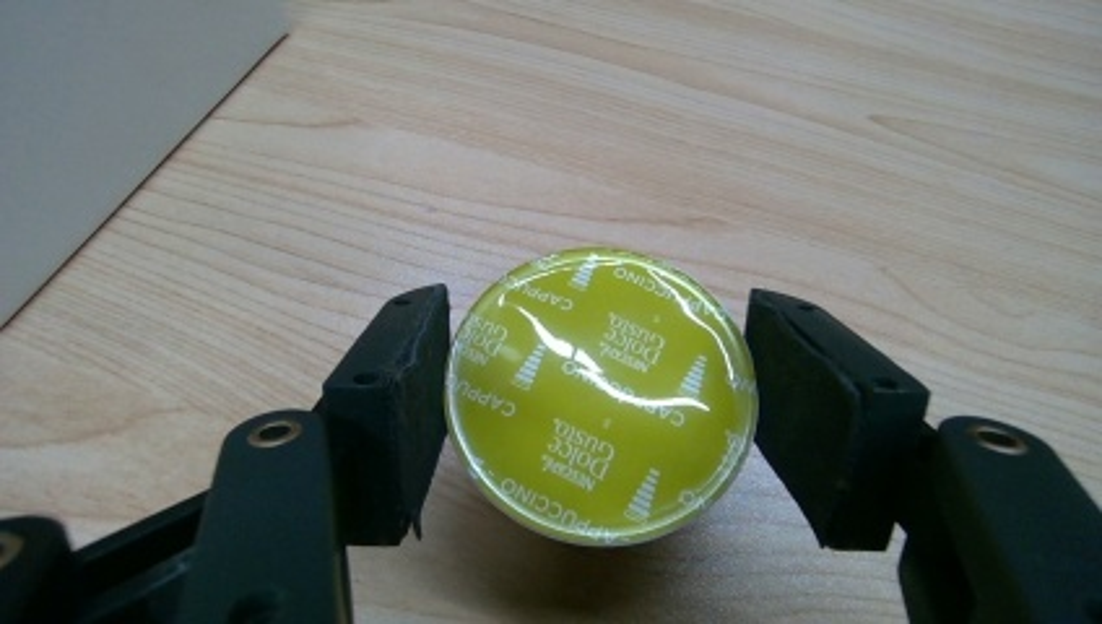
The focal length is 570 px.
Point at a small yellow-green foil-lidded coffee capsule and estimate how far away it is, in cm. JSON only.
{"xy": [601, 396], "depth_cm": 8.3}
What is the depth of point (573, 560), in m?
0.12
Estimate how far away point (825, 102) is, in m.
0.19
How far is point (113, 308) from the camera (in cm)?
13.8
